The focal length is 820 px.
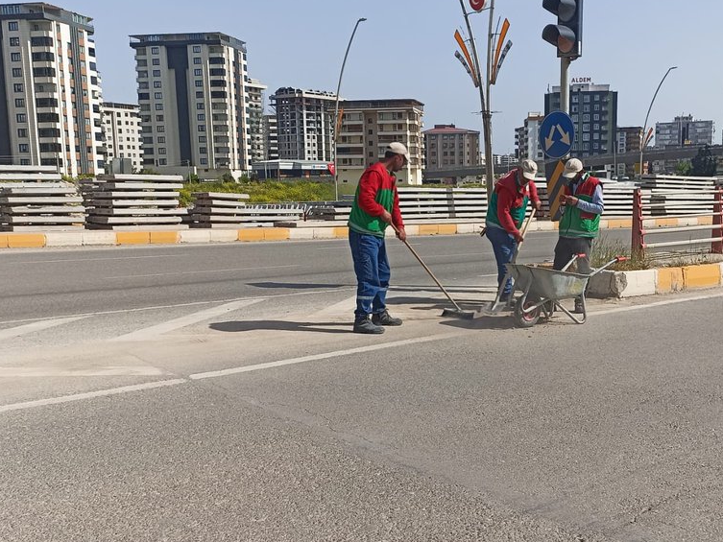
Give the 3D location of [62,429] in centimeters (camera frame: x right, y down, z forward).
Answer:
(-168, 90, 477)

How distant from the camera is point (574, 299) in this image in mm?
8100

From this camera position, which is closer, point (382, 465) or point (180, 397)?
point (382, 465)

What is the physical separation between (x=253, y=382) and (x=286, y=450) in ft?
5.19

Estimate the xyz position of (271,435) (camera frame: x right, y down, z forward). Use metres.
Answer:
(-0.50, 0.92, 4.58)

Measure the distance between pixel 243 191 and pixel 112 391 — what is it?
213 feet

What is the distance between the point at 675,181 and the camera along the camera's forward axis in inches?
1416

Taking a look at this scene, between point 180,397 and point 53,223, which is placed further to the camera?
point 53,223

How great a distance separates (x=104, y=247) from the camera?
63.8ft

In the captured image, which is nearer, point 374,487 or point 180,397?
point 374,487

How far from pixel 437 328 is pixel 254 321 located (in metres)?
1.90

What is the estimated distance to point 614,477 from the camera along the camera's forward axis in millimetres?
3788

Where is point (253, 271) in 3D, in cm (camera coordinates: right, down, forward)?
(-176, 3, 1362)

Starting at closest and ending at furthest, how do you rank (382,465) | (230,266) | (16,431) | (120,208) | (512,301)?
(382,465), (16,431), (512,301), (230,266), (120,208)

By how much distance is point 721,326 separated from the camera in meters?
7.83

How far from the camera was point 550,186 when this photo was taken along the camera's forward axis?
9.09m

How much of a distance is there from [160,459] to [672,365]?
154 inches

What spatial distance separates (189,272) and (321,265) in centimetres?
241

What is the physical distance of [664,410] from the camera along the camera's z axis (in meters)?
4.90

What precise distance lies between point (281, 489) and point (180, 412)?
1.50 m

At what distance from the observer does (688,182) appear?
37.1 meters

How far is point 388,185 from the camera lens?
7.80m

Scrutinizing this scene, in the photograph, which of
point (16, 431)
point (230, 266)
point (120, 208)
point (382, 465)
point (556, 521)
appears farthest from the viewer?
point (120, 208)
